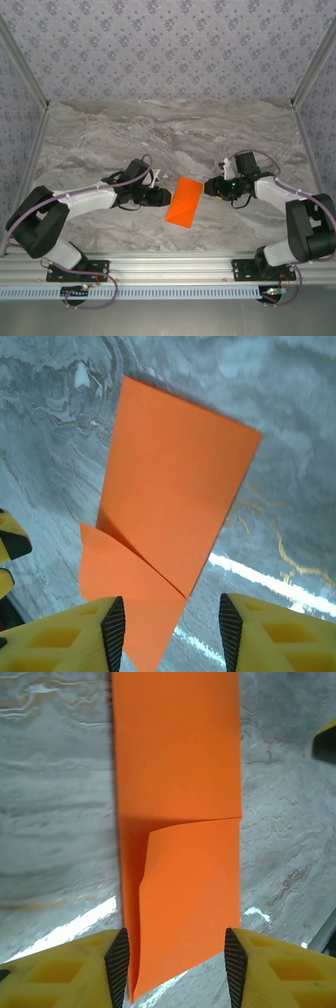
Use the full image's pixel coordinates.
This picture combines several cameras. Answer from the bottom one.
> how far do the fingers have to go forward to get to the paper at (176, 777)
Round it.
roughly 9 cm
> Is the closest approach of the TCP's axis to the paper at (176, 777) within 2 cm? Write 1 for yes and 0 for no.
0
